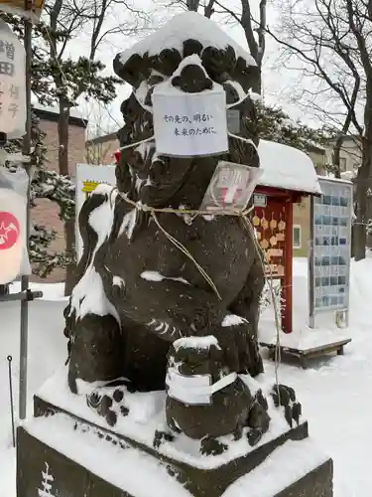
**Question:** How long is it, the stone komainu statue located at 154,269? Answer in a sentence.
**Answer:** That's around 1.00 m.

